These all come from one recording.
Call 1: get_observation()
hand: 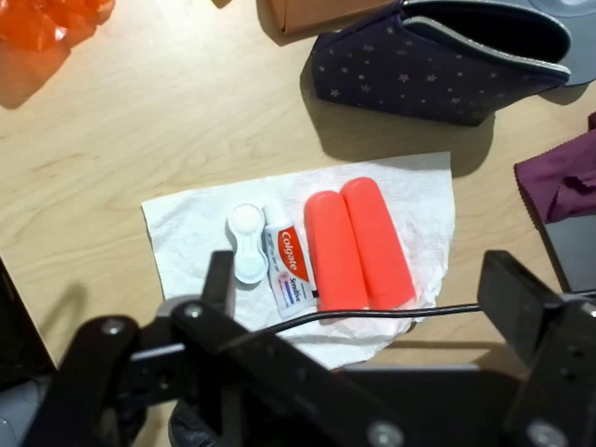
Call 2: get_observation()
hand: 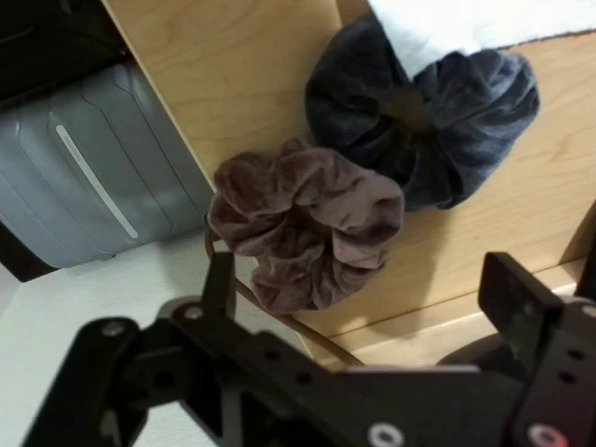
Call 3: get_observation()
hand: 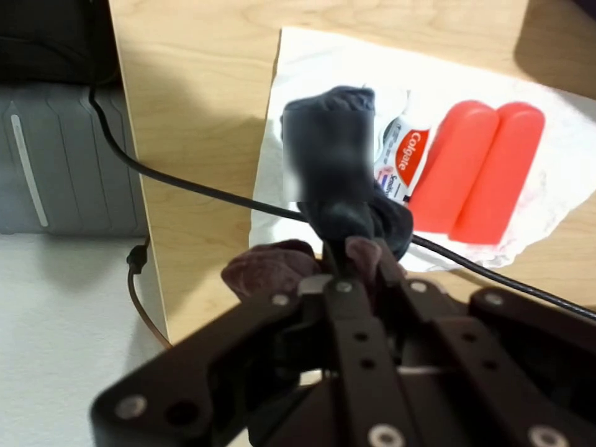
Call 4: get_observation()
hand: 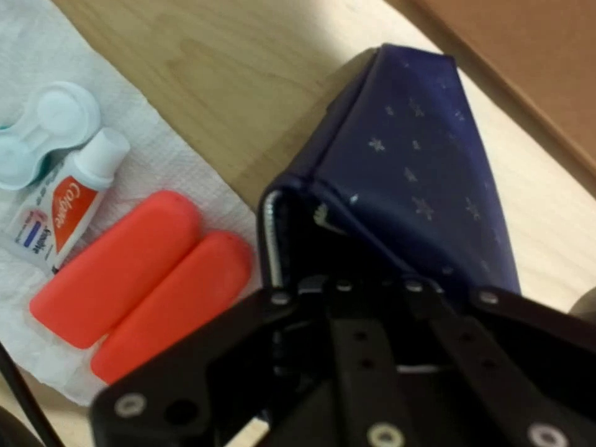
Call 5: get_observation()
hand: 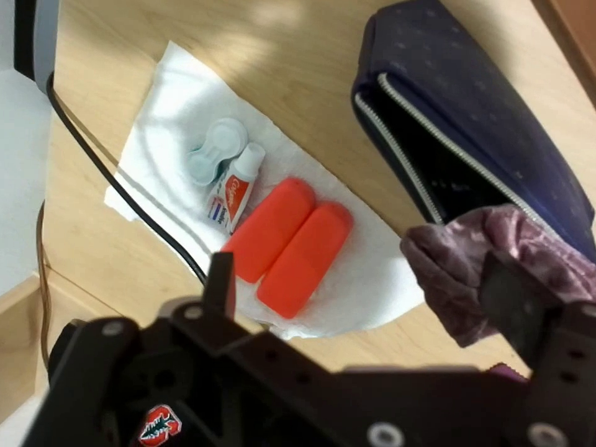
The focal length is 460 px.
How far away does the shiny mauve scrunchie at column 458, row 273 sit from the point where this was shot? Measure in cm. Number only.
18.1
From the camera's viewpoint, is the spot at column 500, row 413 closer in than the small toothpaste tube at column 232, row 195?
yep
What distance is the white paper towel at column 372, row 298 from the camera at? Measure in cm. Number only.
37.8
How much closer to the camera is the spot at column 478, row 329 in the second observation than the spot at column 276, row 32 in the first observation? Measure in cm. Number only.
11.3
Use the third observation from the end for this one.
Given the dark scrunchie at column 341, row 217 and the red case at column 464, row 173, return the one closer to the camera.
dark scrunchie
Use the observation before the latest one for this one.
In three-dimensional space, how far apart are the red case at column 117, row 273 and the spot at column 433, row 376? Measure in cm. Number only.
18.0
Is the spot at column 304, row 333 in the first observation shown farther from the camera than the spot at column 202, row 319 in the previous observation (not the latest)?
yep
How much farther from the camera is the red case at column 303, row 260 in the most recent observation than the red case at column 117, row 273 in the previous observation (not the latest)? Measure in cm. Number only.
13.8
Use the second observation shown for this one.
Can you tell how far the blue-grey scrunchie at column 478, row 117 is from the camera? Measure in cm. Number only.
18.7
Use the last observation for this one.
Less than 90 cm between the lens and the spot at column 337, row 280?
yep
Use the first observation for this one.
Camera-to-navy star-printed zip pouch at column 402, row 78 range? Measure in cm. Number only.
34.9
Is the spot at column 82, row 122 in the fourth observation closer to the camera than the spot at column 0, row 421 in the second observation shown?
yep
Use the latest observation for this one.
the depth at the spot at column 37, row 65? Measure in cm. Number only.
111.6
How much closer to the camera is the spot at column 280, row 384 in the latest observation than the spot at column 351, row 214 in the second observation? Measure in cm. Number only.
11.0
